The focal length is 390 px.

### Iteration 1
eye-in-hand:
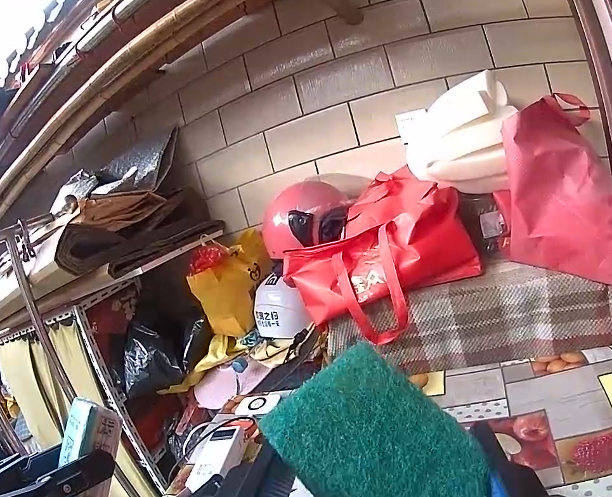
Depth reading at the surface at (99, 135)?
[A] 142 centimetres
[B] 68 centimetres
[A]
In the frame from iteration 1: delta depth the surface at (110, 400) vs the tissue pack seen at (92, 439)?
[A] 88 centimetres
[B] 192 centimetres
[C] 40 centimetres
[A]
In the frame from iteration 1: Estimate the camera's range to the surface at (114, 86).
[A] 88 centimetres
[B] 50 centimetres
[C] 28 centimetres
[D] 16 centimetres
[A]

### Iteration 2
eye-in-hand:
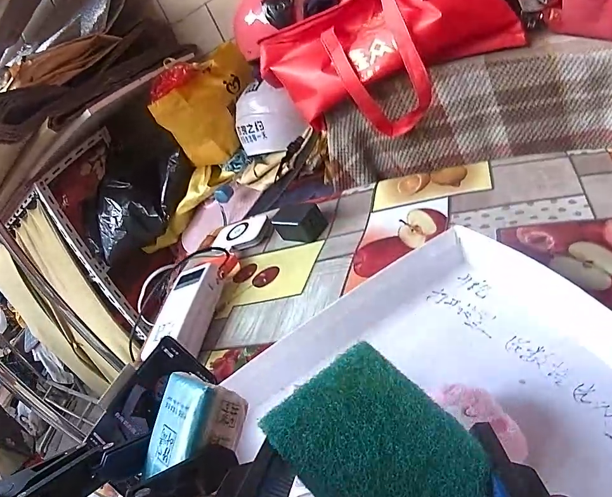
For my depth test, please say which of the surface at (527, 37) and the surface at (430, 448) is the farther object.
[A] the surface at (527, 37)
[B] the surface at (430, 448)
[A]
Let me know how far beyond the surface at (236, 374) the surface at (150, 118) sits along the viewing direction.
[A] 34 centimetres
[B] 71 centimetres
[B]

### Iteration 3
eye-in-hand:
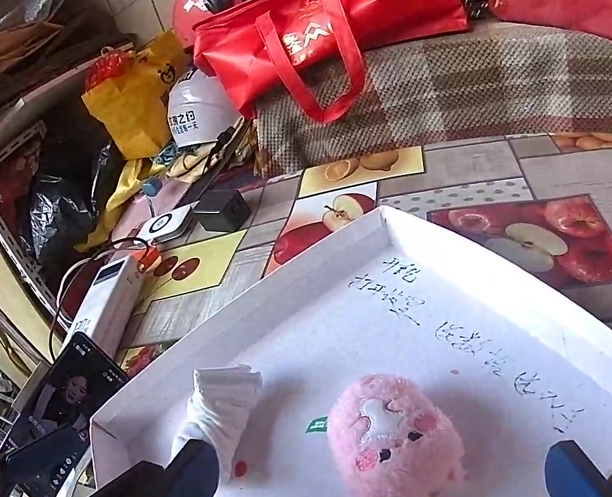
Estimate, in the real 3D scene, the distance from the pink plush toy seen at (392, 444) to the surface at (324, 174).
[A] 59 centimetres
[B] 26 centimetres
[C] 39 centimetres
[C]

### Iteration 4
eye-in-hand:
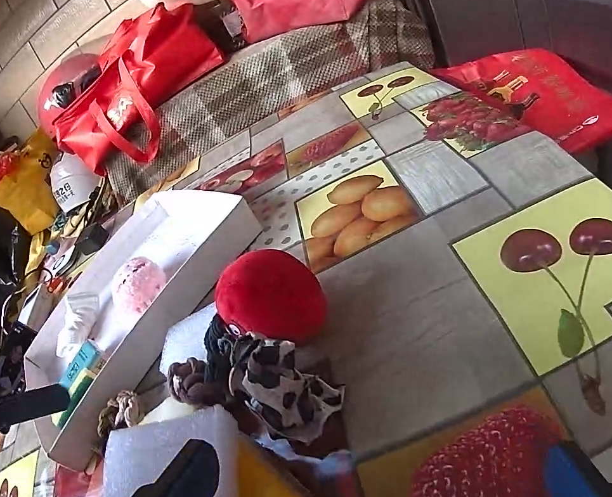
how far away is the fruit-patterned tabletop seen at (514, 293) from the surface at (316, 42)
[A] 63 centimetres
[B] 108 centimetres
[A]
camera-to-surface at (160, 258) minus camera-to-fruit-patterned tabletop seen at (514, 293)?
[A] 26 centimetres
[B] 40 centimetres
[A]
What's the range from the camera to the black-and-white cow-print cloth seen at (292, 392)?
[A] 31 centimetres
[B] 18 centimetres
[B]
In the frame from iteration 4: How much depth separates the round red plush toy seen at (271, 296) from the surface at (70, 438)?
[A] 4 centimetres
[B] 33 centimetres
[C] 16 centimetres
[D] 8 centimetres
[A]
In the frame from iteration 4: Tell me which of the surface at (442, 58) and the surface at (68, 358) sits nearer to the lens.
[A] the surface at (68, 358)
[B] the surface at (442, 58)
[A]
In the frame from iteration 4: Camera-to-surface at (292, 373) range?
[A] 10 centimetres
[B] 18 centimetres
[B]
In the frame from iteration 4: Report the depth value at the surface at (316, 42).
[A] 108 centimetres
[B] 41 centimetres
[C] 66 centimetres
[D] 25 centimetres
[C]
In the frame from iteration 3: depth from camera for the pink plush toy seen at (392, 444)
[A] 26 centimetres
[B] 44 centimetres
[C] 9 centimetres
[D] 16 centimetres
[D]
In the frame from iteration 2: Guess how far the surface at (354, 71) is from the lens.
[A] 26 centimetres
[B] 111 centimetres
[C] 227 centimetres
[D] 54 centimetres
[D]
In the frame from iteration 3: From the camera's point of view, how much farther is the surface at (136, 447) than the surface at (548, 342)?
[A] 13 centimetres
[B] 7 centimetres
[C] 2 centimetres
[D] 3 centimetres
[B]
